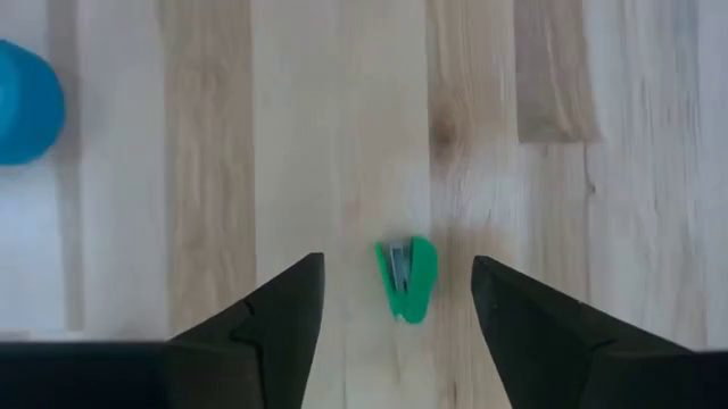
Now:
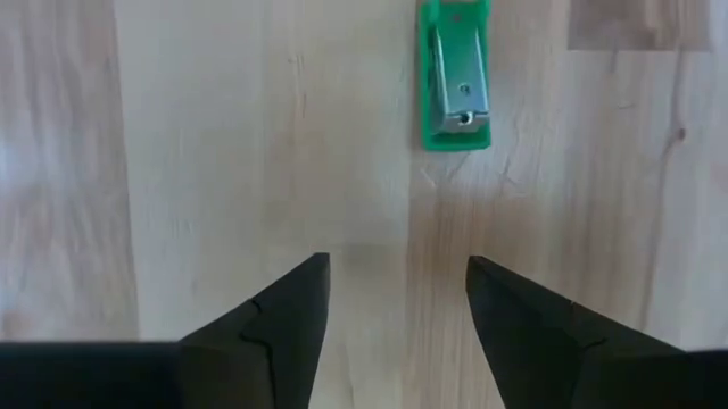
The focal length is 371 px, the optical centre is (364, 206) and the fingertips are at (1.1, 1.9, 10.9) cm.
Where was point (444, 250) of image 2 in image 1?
[454, 262]
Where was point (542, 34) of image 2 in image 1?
[503, 137]
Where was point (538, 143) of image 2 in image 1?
[508, 197]
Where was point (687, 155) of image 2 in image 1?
[599, 202]
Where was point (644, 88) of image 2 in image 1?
[567, 163]
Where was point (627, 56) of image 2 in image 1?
[553, 146]
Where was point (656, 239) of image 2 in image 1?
[588, 254]
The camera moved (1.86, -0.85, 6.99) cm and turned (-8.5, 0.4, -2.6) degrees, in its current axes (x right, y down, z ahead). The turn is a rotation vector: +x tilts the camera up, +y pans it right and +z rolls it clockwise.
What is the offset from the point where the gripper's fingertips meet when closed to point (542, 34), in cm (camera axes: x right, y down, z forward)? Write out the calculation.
Match in image 1: (503, 137)
Lens distortion: small
With the camera's turn undone = (503, 137) rotated by (8.5, -0.4, 2.6) degrees = (510, 85)
Shift in y = 85 − 34 = 51 px
Pixels from centre = 85 − 206 = -121 px
Depth = (focal length × move down − pixels from centre × move ahead) ÷ shift = (371 × (-0.85) − (-121) × 6.99) ÷ 51 = (-315.35 − (-845.79)) ÷ 51 = 530.44 ÷ 51 = 10.4 cm
Right of the camera = (x − centre x) × depth ÷ focal length = (542 − 364) × 10.4 ÷ 371 = 5.0 cm
Down from the camera = (y − centre y) × depth ÷ focal length = (34 − 206) × 10.4 ÷ 371 = -4.8 cm
Offset = (right, down, depth) − fingertips = (5.0, -4.8, 10.4) − (1.1, 1.9, 10.9) = (3.9, -6.7, -0.5) cm
Between the fingers? no
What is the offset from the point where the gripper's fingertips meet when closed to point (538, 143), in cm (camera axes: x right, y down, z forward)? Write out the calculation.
Match in image 1: (508, 197)
Lens distortion: small
With the camera's turn undone = (508, 197) rotated by (8.5, -0.4, 2.6) degrees = (508, 148)
Shift in x = 508 − 538 = -30 px
Pixels from centre = 508 − 364 = 144 px
Depth = (focal length × move right − pixels from centre × move ahead) ÷ shift = (371 × 1.86 − 144 × 6.99) ÷ (-30) = (690.06 − 1006.56) ÷ (-30) = -316.5 ÷ (-30) = 10.6 cm
Right of the camera = (x − centre x) × depth ÷ focal length = (538 − 364) × 10.6 ÷ 371 = 5.0 cm
Down from the camera = (y − centre y) × depth ÷ focal length = (143 − 206) × 10.6 ÷ 371 = -1.8 cm
Offset = (right, down, depth) − fingertips = (5.0, -1.8, 10.6) − (1.1, 1.9, 10.9) = (3.9, -3.7, -0.3) cm
Between the fingers? no
